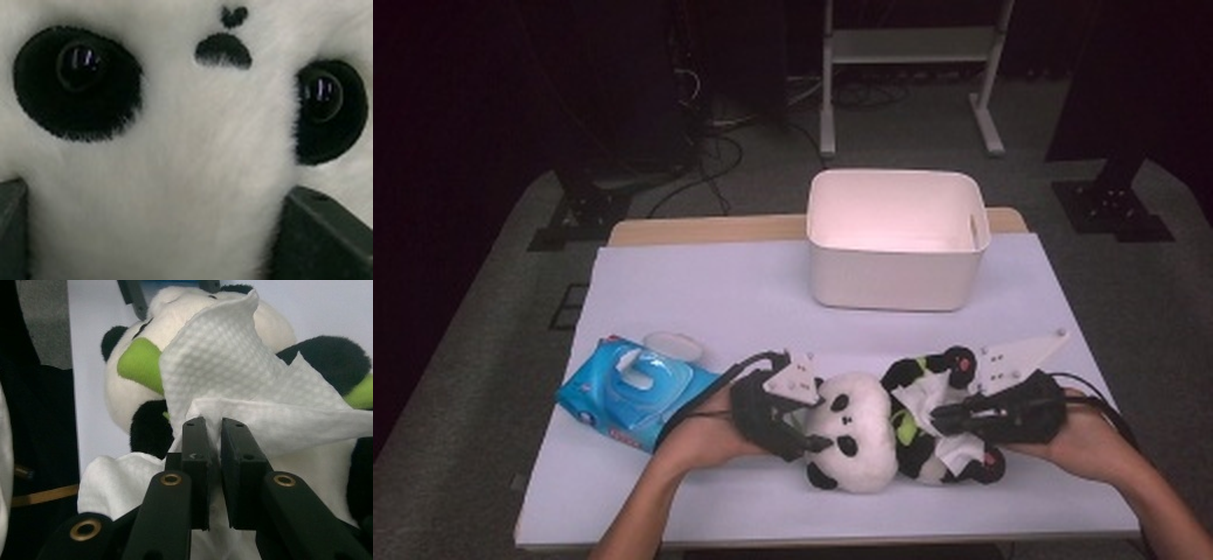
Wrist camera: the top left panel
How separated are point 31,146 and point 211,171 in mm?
34

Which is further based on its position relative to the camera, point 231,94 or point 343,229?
point 231,94

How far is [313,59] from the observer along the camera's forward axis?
97mm

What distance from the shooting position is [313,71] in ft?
0.319

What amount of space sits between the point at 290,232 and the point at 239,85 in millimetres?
30

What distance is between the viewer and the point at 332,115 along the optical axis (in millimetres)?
101

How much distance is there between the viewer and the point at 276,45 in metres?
0.092

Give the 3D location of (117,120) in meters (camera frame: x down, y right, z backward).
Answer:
(-0.004, -0.013, -0.091)

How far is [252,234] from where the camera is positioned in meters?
0.094

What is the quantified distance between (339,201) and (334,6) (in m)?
0.036

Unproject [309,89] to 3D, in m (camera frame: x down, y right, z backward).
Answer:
(-0.009, 0.022, -0.097)

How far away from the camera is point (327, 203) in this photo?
0.092 meters

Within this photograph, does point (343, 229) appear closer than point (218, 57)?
Yes

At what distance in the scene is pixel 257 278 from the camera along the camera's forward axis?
0.098 metres

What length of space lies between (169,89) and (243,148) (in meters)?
0.019

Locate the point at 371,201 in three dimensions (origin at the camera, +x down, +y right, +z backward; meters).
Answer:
(0.012, 0.036, -0.106)

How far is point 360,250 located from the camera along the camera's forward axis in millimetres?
74

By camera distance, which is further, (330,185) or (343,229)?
(330,185)

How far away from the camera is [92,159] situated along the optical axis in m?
0.091

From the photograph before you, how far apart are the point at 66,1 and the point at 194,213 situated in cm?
4.4

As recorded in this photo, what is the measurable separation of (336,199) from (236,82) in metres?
0.029
